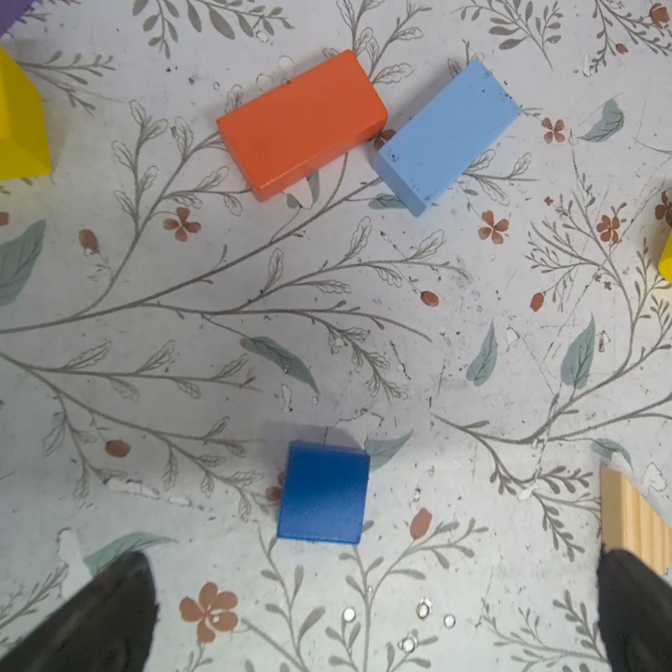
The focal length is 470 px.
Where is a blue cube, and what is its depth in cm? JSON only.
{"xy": [324, 493], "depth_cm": 16.7}
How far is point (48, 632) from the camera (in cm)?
7.1
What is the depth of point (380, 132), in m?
0.20
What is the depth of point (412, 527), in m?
0.19
